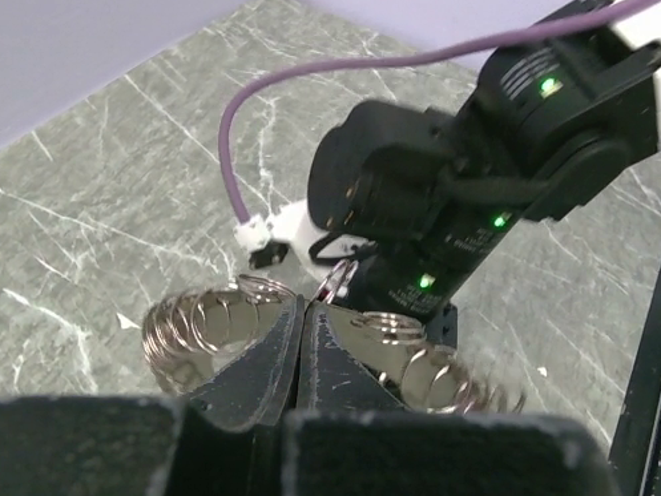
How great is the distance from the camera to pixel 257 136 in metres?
0.651

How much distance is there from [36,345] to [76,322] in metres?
0.037

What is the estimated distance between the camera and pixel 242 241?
0.355m

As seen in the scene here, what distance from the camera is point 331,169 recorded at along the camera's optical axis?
10.46 inches

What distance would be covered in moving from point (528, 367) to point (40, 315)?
17.80 inches

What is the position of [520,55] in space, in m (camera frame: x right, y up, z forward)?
(0.094, 0.095, 0.256)

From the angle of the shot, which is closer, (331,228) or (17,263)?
(331,228)

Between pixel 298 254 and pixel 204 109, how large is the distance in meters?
0.403

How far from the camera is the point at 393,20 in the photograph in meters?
0.856

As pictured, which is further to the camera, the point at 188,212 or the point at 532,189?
the point at 188,212

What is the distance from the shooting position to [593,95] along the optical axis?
22.7 cm

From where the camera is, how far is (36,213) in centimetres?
54.9

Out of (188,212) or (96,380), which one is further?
(188,212)

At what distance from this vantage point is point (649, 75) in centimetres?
22.1

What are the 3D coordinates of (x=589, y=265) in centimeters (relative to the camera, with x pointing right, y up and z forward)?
(28.1, -1.9, 56.1)

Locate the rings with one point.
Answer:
(201, 329)

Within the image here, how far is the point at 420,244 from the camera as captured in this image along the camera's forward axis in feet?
0.985

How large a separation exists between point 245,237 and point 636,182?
1.773 feet
